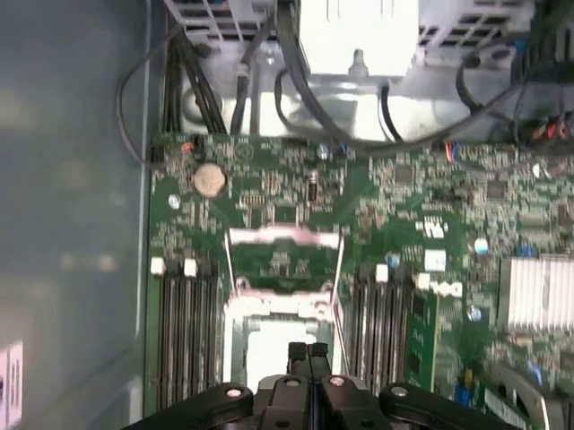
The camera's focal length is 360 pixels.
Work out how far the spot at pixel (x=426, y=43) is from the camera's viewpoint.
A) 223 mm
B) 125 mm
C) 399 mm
A
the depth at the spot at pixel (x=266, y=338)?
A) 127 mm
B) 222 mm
B
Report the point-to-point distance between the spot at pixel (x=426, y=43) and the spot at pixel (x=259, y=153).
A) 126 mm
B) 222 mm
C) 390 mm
A
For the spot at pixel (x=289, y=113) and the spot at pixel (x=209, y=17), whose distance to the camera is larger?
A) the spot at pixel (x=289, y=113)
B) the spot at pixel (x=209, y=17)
A
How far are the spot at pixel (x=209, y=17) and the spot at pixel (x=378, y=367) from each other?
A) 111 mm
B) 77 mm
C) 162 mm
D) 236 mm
D
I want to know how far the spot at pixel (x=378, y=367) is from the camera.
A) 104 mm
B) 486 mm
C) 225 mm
C
